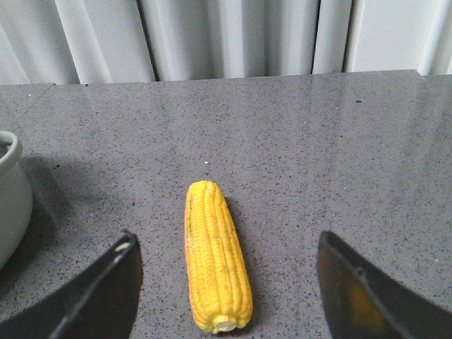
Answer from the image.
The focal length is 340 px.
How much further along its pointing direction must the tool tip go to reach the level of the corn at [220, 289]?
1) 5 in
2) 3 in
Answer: 1)
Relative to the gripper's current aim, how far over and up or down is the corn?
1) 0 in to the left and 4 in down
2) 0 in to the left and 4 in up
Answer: 1)
